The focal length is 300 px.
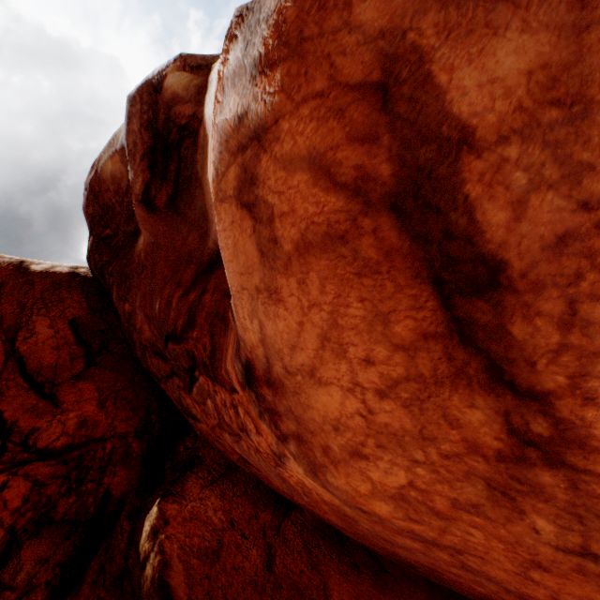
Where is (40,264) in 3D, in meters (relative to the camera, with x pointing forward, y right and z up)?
(12.02, -10.39, 1.41)

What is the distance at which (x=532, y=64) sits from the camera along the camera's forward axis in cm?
249

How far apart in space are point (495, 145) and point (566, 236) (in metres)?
0.83

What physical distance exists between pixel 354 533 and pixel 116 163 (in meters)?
11.7

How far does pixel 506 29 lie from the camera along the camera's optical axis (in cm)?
260

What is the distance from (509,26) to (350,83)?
4.73 ft

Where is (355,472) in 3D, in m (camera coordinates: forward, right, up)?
(3.62, 0.67, -2.08)

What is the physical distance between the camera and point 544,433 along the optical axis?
2172 millimetres

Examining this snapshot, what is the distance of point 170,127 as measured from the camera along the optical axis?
6566 mm

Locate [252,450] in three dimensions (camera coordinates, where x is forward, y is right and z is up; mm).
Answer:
(5703, -900, -2860)

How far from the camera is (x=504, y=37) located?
2.57m

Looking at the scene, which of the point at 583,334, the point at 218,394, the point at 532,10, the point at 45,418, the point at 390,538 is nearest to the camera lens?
the point at 583,334

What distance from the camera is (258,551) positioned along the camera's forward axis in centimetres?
718

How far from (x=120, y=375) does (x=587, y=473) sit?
1361cm

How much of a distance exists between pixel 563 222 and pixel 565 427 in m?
1.43

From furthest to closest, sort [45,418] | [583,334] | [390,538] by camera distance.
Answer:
1. [45,418]
2. [390,538]
3. [583,334]

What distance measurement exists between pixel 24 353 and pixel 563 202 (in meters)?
14.1

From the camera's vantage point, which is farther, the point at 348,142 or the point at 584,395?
the point at 348,142

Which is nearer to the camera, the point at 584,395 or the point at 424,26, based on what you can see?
the point at 584,395

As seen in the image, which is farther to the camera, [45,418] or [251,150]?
[45,418]

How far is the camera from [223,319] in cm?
562

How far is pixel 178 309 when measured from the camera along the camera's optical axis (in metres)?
6.25

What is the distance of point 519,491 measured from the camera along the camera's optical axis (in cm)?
253
